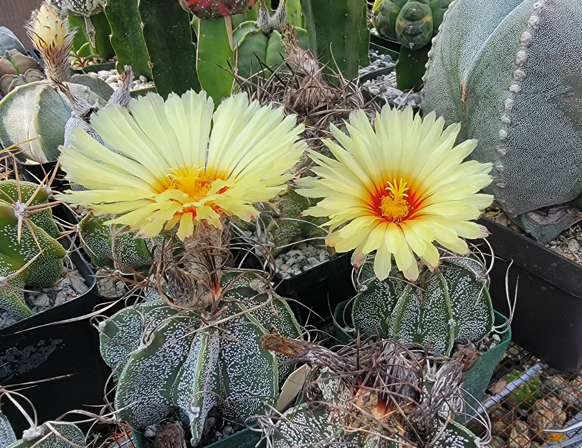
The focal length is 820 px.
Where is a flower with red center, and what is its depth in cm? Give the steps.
Position in the image: (181, 160)
Opposite edges: (68, 173), (304, 148)
Span in the image = √((304 - 68)² + (173 - 148)²) = 237 px
Physical span ≈ 8.6 cm
Depth = focal length · physical span / span in the image = 820 · 8.6 / 237 = 29.8 cm
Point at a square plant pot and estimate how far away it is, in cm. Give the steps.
Position in the image: (471, 377)
Opposite edges: (333, 319), (492, 370)
Span in the image = √((492 - 333)² + (370 - 319)²) = 167 px
Physical span ≈ 7.5 cm
Depth = focal length · physical span / span in the image = 820 · 7.5 / 167 = 36.8 cm
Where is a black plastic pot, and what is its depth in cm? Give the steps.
Position in the image: (313, 288)
Opposite edges: (235, 262), (355, 294)
Span in the image = √((355 - 235)² + (294 - 262)²) = 124 px
Physical span ≈ 6.1 cm
Depth = focal length · physical span / span in the image = 820 · 6.1 / 124 = 40.3 cm
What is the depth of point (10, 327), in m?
0.370
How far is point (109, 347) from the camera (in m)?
0.338
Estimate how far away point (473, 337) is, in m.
0.351
